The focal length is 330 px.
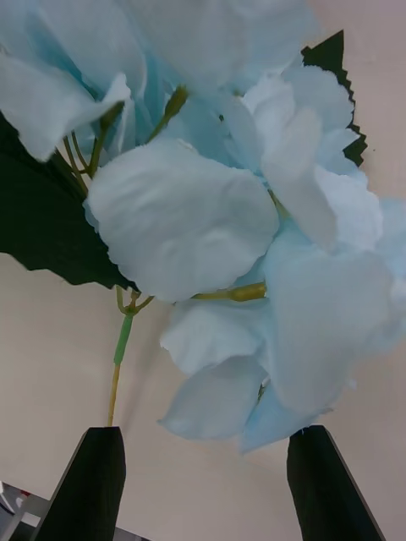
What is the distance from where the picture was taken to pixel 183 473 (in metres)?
0.182

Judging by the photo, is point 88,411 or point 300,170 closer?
point 300,170

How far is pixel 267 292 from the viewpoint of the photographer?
7.5 cm

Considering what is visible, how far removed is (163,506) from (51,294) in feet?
0.452

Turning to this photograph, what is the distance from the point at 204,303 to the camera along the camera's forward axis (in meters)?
0.079

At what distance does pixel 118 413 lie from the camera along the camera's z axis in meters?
0.185

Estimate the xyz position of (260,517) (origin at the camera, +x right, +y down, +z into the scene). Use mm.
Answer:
(33, 131, 175)

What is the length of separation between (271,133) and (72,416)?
0.624 ft

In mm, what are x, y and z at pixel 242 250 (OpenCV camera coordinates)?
(10, -5, 76)

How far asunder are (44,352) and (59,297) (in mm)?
37

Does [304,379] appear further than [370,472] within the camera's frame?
No

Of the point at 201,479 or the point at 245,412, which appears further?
the point at 201,479

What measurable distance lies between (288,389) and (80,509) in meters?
0.058

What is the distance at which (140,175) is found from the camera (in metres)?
0.063

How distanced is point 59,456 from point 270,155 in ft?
0.709

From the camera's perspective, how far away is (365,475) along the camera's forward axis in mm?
156

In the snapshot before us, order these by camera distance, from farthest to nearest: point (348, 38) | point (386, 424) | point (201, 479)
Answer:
point (201, 479) > point (386, 424) > point (348, 38)

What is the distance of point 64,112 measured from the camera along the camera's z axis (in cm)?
6.1

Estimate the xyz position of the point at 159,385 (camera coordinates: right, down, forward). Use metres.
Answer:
(-0.021, 0.060, 0.175)

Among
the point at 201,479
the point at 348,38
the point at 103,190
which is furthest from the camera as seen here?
the point at 201,479

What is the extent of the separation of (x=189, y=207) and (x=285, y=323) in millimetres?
31

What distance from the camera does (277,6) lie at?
72 millimetres

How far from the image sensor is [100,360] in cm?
18.1
